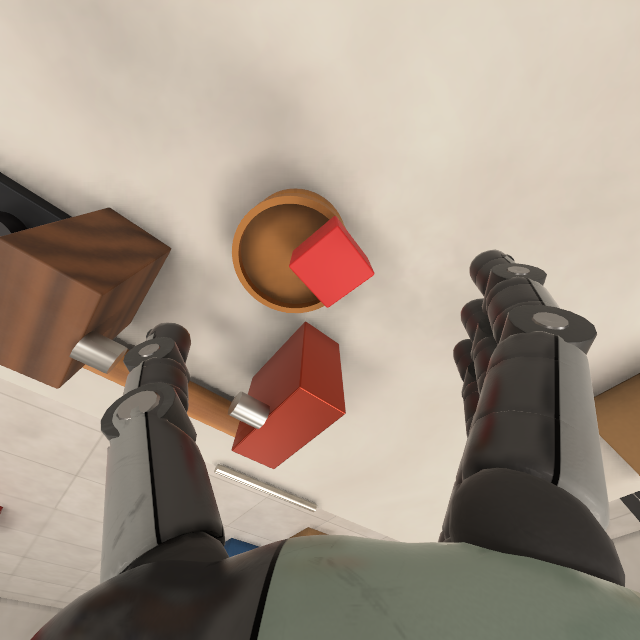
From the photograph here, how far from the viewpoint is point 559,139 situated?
26.1cm

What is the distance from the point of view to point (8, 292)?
0.21 meters

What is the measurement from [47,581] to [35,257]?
4885mm

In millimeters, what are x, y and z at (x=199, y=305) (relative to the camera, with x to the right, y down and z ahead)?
(-154, -19, 353)

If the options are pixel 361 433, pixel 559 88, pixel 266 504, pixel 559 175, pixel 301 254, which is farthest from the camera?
pixel 266 504

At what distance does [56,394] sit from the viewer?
1.430 ft

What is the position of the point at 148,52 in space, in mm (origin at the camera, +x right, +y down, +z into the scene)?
(-142, -221, 229)

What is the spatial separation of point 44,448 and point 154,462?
8.397 feet

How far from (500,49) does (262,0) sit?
0.641ft

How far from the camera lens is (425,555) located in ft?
0.11

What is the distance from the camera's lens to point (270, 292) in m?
0.29

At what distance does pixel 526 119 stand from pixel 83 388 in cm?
65.0

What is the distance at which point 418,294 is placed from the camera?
13.61 inches

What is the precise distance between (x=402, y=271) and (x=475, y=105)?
16.2 cm

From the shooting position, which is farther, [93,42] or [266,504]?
[266,504]

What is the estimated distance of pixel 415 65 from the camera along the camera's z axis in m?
0.23

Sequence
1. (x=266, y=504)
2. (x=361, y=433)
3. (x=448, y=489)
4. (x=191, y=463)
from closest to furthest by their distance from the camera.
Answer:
(x=191, y=463) → (x=361, y=433) → (x=448, y=489) → (x=266, y=504)

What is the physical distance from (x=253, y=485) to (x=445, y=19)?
0.69m

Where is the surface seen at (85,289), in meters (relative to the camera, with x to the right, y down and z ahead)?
(-0.177, -0.023, 0.209)

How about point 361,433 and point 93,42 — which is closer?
point 93,42

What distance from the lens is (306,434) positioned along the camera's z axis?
0.30 metres

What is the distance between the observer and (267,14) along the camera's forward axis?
21.8 cm
